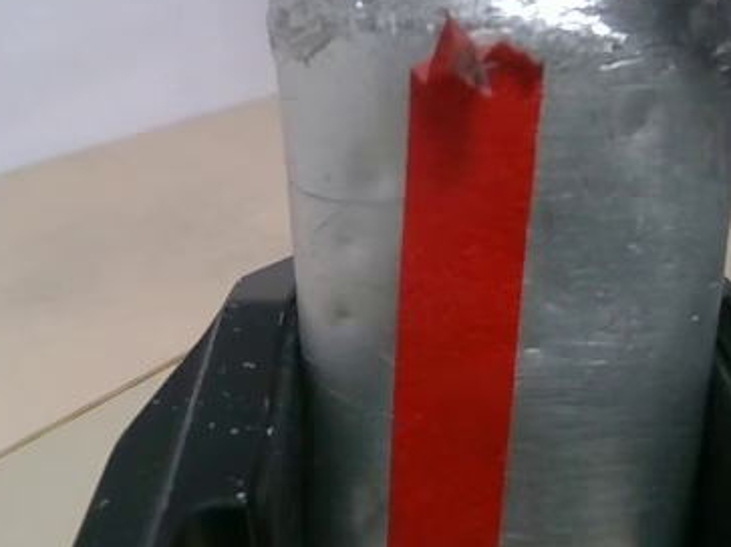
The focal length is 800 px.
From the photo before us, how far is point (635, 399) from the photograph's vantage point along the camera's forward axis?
0.063 m

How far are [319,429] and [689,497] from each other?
3.4 cm

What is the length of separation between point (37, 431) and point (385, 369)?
0.265 metres

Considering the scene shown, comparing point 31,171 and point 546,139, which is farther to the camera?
point 31,171

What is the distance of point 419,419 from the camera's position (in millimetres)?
63

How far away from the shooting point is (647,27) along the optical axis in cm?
5.5

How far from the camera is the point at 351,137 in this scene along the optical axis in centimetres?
6.0

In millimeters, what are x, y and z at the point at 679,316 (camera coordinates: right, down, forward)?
(25, 3, 62)

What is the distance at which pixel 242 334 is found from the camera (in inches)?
2.88

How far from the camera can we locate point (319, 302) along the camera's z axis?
0.222 feet

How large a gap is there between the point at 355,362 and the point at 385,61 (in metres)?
0.025

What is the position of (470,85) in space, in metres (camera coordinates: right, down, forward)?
(0.007, -0.013, 0.055)

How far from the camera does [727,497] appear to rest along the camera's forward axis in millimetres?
66

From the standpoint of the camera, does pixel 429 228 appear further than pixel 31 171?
No

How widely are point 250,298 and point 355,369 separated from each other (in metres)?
0.016

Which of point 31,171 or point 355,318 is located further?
point 31,171

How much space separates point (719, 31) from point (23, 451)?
28.6 centimetres

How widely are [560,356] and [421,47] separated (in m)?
0.025

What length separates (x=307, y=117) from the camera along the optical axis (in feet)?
0.209

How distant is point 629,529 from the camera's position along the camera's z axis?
0.224ft

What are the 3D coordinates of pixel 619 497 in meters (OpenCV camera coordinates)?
(0.021, 0.019, 0.066)
